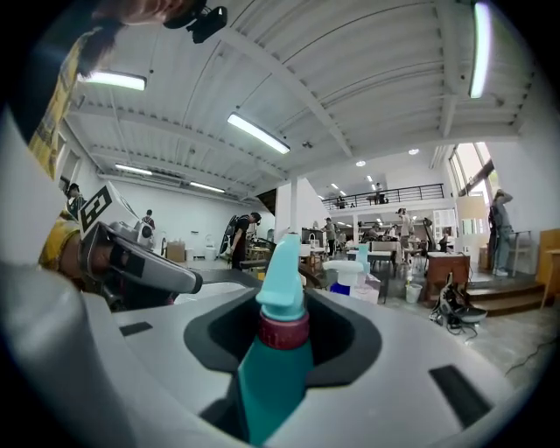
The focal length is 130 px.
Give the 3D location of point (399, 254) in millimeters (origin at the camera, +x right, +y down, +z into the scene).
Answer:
(2085, 546, 1879)

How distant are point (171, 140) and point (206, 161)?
1.048 meters

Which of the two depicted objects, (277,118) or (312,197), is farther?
(312,197)

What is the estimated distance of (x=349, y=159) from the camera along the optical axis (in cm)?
243.0

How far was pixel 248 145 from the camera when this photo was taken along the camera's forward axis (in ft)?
8.420

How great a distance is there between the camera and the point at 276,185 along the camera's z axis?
4.044m

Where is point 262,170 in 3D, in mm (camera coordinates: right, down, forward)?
(-526, -1360, 3194)

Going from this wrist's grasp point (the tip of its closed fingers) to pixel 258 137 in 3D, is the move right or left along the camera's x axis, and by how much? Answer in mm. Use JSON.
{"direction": "left", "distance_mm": 389}

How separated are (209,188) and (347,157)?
419.4 cm

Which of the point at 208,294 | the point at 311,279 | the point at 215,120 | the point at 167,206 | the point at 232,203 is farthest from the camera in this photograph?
the point at 232,203

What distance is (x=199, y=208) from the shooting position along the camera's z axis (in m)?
4.532

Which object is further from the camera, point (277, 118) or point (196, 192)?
point (196, 192)

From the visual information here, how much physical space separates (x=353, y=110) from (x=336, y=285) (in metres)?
2.466

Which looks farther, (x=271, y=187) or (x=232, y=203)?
(x=232, y=203)

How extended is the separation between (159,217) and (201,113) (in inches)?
153.45

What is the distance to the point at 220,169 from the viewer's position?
11.582 feet

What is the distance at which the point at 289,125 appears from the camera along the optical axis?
1995 mm

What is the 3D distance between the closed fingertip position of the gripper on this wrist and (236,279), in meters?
0.592

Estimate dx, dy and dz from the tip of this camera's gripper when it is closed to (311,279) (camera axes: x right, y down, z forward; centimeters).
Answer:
(34.8, 60.2, 135.3)

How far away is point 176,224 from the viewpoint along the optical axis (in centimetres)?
400.1

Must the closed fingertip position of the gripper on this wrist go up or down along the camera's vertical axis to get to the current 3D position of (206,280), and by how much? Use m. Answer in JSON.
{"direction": "down", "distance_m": 0.209}

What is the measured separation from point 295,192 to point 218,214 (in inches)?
131.85

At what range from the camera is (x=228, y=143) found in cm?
246.8

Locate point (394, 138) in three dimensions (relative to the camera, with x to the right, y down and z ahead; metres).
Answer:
(2.089, -1.597, 1.778)

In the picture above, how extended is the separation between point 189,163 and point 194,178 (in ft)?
2.998

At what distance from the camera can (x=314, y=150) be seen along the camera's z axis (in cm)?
265.2

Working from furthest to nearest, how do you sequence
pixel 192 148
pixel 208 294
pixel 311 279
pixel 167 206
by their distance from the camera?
pixel 167 206
pixel 192 148
pixel 311 279
pixel 208 294
